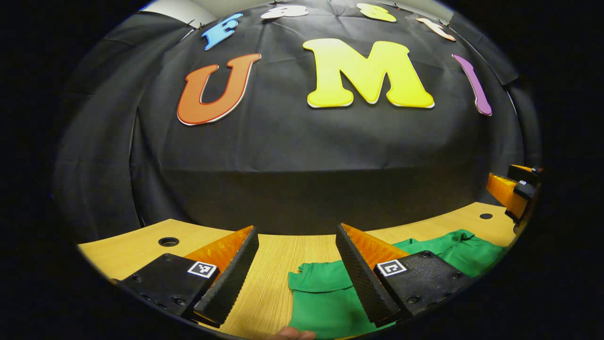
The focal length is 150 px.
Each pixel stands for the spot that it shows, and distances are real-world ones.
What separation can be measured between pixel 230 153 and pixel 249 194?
4.72 inches

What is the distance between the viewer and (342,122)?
315mm

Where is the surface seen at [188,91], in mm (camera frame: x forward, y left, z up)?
(339, 382, 315)

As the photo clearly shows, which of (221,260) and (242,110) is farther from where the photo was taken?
(242,110)

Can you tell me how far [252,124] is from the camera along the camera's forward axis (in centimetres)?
32.9

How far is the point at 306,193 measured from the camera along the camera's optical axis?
1.108 feet

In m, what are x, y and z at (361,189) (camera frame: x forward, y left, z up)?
(0.332, -0.144, -0.046)

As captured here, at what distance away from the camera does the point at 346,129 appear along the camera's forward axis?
314 millimetres

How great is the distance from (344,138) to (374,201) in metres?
0.19

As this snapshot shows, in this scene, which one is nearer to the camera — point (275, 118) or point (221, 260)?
point (221, 260)

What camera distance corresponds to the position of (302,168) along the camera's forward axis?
32.0 cm

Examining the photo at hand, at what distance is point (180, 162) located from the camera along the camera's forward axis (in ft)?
1.11

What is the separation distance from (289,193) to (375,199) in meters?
0.21

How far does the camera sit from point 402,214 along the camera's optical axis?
1.074 feet

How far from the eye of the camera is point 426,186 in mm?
317

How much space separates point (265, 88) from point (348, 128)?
0.24 m

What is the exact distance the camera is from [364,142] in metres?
0.31

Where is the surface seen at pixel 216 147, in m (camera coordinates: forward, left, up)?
(0.330, 0.207, 0.069)

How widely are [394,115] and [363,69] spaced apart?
0.17 meters

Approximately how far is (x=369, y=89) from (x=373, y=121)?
0.11 meters

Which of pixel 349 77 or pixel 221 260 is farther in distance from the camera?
pixel 349 77
